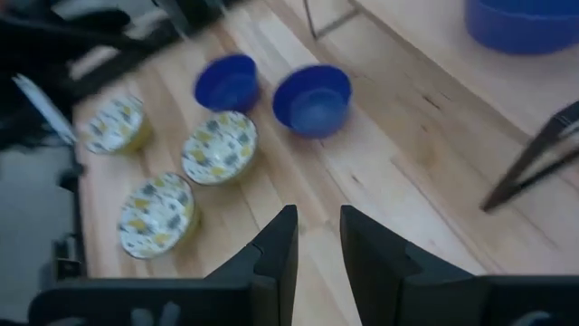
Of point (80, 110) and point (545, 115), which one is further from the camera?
point (80, 110)

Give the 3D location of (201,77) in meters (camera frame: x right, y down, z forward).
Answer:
(-0.161, -0.159, 0.529)

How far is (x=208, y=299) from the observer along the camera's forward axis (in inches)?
1.41

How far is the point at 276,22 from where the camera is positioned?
24.13 inches

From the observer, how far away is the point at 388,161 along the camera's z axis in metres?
0.399

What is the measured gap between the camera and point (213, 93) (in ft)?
1.800

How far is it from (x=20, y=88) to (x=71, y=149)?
7.22 inches

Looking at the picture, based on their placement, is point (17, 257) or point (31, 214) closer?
point (17, 257)

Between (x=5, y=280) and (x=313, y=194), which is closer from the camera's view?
(x=313, y=194)

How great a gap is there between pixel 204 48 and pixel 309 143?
1.220 ft

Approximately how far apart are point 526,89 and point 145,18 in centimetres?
85.1

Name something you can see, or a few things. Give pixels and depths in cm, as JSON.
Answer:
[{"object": "bowls", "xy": [311, 98], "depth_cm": 48.7}]

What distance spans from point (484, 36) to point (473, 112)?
0.177 m

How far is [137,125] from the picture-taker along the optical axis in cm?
49.8

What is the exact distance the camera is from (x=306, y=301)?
1.140ft

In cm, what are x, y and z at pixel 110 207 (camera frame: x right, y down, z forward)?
(-31.3, 7.4, 50.7)

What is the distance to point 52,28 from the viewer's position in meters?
0.568

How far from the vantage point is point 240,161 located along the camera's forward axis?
45.3 centimetres
